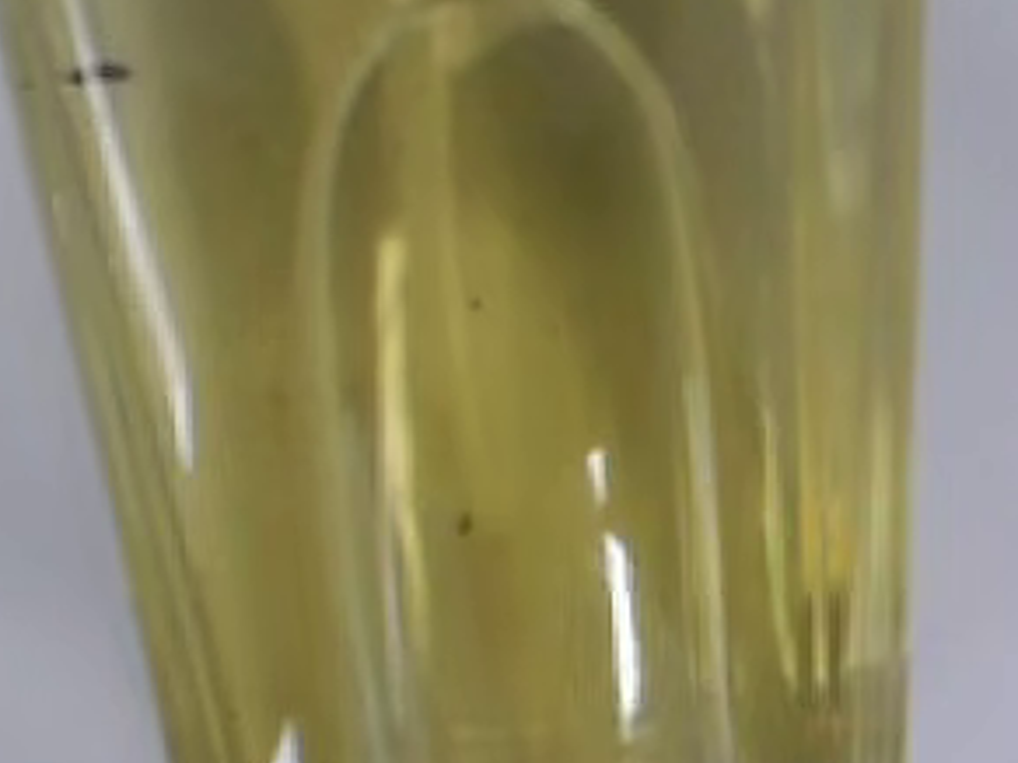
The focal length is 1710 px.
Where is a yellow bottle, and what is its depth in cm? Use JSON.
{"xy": [467, 36], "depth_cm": 14.9}
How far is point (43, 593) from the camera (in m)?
0.179
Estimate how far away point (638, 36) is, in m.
0.152
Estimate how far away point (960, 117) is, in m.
0.167
